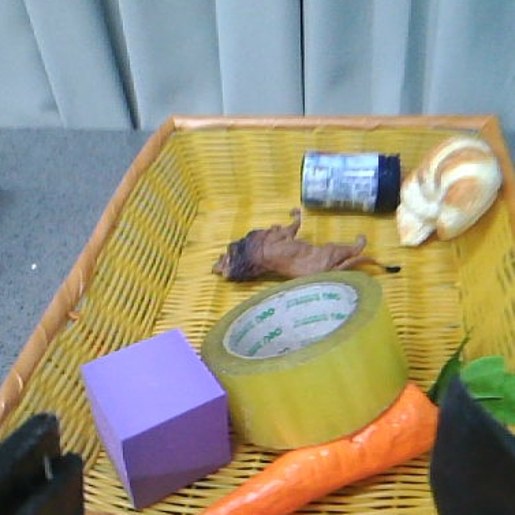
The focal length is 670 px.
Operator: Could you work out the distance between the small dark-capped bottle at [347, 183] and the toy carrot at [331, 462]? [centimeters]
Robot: 27.7
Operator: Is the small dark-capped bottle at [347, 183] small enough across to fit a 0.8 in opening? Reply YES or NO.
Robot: NO.
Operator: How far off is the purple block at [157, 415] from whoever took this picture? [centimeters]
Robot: 32.2
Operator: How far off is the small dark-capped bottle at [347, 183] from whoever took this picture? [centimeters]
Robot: 55.5
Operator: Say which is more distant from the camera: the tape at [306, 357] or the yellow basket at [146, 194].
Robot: yellow basket
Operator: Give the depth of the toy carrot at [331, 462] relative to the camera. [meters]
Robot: 0.339
